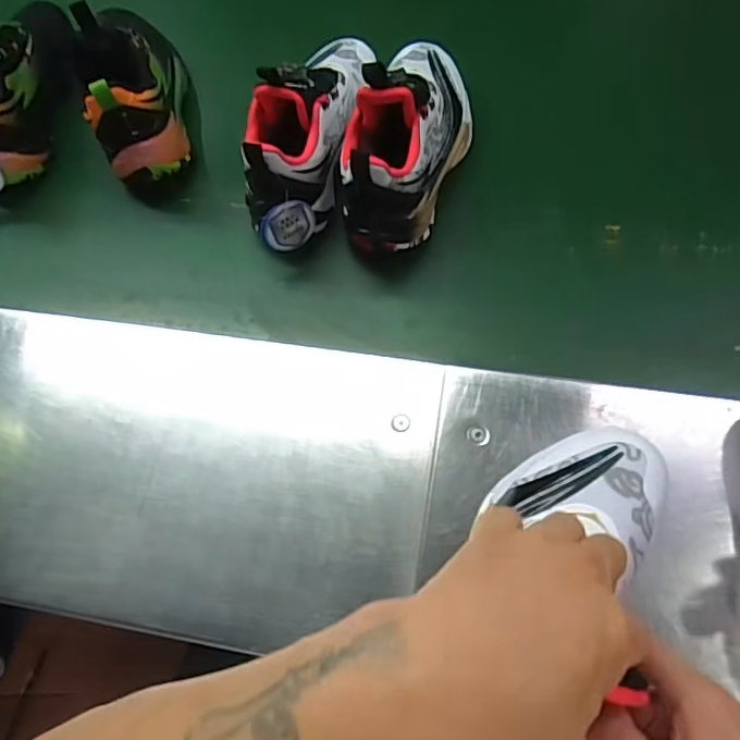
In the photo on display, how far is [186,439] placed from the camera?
0.489 meters

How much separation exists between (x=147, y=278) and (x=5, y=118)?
20.9 cm

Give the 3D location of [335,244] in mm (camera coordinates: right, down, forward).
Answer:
(-34, -123, 599)

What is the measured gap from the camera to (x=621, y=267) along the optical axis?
0.553 m

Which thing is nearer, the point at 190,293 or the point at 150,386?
the point at 150,386

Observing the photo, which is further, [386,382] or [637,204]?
[637,204]

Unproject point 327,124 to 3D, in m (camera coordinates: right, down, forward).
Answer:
(-0.039, -0.222, 0.553)

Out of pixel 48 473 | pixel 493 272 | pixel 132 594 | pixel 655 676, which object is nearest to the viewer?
pixel 655 676

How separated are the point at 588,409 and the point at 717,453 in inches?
3.71

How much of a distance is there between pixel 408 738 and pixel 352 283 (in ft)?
1.398

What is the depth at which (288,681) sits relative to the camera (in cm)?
23.4

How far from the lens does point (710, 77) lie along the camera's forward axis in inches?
29.62

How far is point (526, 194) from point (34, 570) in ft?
1.797

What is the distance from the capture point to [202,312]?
0.574 m

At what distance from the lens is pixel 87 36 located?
0.546 metres

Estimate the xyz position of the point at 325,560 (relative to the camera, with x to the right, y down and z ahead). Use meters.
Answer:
(-0.032, 0.138, 0.441)

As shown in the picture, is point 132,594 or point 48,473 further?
point 48,473

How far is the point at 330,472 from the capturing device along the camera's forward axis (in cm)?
46.6

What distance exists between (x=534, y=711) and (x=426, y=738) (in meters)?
0.041

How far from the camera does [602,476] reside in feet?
1.259

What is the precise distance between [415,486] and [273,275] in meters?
0.256

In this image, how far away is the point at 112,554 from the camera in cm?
45.9

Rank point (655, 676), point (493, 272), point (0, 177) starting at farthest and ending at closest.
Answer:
point (0, 177) → point (493, 272) → point (655, 676)
